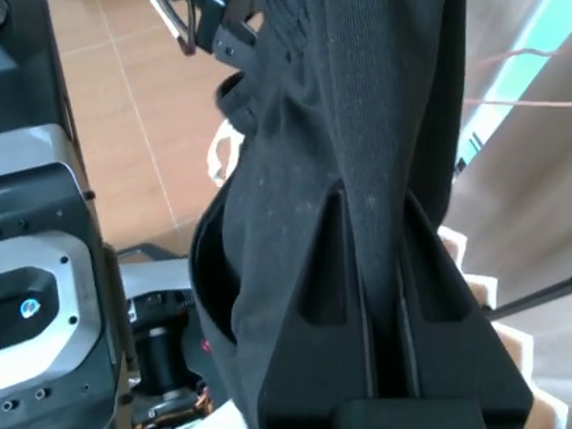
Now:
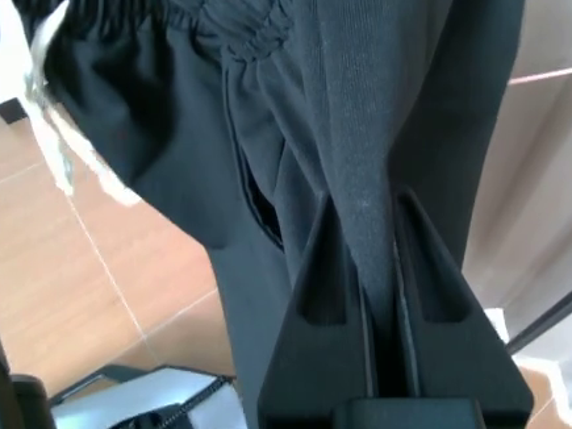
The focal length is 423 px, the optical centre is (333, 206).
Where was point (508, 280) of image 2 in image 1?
[506, 260]
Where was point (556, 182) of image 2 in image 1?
out of view
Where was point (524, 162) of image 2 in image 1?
[556, 156]
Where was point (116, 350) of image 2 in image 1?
[151, 231]
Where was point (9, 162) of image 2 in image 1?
[77, 36]
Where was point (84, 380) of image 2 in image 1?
[124, 251]
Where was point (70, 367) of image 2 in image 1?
[110, 236]
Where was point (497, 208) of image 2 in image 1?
[520, 191]
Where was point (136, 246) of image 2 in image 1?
[181, 143]
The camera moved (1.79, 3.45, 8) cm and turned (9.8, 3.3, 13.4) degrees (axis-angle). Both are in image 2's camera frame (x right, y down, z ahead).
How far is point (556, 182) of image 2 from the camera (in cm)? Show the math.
Match in image 1: out of view, so can't triangulate
Depth by eye ≈ 73.9 cm
